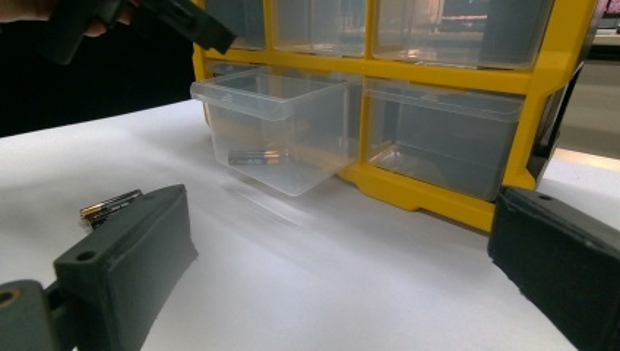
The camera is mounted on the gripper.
Q1. Is the spot at pixel <451, 316> or the spot at pixel <592, 198> the nearer one?
A1. the spot at pixel <451, 316>

Q2. Which is closer: the spot at pixel <160, 141>, the spot at pixel <208, 211>?
A2. the spot at pixel <208, 211>

Q3. What depth does the camera see the spot at pixel <281, 220> at?
A3. 26.5 centimeters

Q4. The spot at pixel <331, 94> is how far from the camera?
A4. 24.7 centimeters

Q5. Tell me the distance from the camera to the spot at pixel <380, 65>.
A5. 24.9 centimeters

Q6. Estimate the real-world distance between the spot at pixel <451, 316> and the spot at pixel <281, 220>.
A6. 14.1 centimeters

